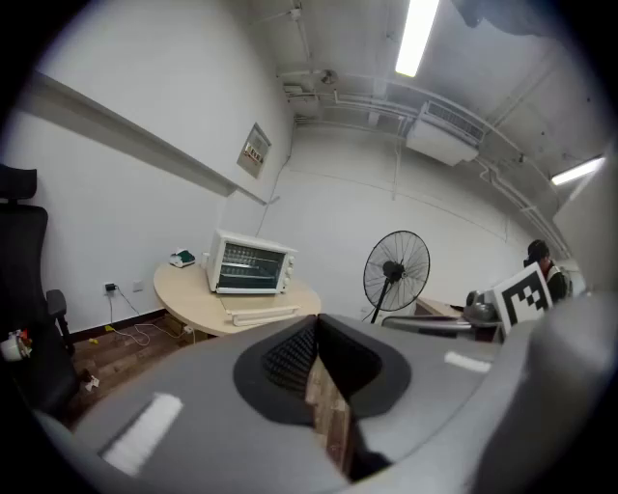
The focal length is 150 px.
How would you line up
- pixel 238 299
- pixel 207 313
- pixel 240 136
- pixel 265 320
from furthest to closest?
pixel 240 136, pixel 238 299, pixel 265 320, pixel 207 313

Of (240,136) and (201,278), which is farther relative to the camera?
(240,136)

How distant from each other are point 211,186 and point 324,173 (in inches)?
60.99

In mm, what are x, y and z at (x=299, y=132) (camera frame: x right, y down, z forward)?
(-208, -2004, 2192)

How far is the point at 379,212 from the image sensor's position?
1.913 m

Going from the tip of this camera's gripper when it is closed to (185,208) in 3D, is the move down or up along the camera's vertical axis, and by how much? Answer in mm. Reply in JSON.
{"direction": "up", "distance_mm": 385}

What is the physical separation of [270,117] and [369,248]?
2203 millimetres

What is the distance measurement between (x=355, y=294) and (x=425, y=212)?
1575mm

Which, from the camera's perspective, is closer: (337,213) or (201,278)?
(201,278)

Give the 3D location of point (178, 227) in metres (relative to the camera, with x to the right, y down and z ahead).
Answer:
(-1.173, -0.163, 1.012)

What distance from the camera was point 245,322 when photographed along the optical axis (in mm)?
458

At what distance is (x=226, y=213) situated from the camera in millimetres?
1508

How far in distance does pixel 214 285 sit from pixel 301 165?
2174 mm

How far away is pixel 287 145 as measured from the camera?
211.6 cm

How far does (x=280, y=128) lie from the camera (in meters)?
1.784

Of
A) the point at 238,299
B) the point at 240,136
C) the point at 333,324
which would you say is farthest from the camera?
the point at 240,136

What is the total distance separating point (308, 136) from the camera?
215.7cm

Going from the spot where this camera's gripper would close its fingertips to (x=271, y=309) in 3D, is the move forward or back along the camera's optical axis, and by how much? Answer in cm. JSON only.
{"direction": "forward", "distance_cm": 42.7}

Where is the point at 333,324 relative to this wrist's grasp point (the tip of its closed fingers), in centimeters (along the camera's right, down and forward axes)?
(0.7, 0.0, -1.9)

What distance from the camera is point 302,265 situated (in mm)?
2046

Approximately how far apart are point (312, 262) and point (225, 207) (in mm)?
1319

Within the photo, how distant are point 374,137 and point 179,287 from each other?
293.3cm

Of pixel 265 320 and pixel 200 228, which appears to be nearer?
pixel 265 320

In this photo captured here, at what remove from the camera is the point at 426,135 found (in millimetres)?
1406

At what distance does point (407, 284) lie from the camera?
1.191 m

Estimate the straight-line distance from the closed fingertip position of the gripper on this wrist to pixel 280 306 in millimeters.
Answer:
635

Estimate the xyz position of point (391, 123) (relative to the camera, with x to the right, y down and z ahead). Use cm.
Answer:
(132.9, -203.1, 181.8)
